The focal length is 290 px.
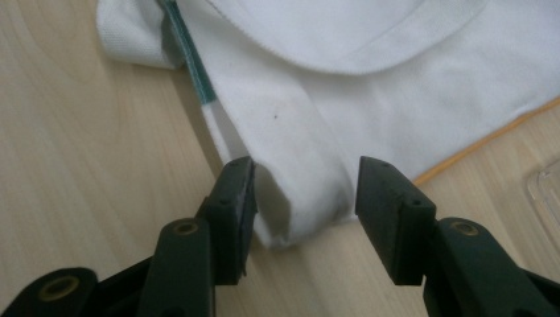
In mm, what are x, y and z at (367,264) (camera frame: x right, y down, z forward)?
(39, 47, 127)

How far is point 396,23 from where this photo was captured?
0.15 meters

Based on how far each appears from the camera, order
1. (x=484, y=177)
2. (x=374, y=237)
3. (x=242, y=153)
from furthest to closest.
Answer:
(x=484, y=177) > (x=242, y=153) > (x=374, y=237)

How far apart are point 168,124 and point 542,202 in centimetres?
19.5

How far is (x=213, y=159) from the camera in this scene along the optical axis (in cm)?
12.3

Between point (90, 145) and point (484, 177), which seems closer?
point (90, 145)

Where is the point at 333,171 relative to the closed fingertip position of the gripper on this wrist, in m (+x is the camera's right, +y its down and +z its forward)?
(0.011, -0.002, -0.006)

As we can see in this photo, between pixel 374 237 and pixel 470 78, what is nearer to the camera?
pixel 374 237

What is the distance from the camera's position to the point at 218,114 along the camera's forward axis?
10.9 cm

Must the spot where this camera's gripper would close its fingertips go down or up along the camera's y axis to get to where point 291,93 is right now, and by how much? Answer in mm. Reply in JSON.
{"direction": "up", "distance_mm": 33}

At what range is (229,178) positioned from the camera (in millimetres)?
83

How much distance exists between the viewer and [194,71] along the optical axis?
0.12 m

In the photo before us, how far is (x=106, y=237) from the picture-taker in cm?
10.9

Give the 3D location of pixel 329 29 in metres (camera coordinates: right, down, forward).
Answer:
(0.024, -0.062, 0.138)

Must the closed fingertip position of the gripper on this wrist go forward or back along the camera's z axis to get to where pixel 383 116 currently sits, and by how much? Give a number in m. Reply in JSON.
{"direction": "forward", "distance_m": 0.021}

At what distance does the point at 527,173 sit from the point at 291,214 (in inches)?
5.73

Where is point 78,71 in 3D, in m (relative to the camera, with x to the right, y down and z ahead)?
(-0.084, -0.036, 0.120)

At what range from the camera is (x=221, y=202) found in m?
0.07

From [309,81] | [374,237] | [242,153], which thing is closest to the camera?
[374,237]

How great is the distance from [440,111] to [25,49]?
19.3 cm

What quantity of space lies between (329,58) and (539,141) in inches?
5.26

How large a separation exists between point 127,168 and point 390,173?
0.325ft

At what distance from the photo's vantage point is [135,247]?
0.11 m

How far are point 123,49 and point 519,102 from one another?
0.21m

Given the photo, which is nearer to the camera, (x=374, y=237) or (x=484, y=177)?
(x=374, y=237)

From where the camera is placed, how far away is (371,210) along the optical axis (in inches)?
3.35

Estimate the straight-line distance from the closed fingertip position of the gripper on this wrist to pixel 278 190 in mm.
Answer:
20
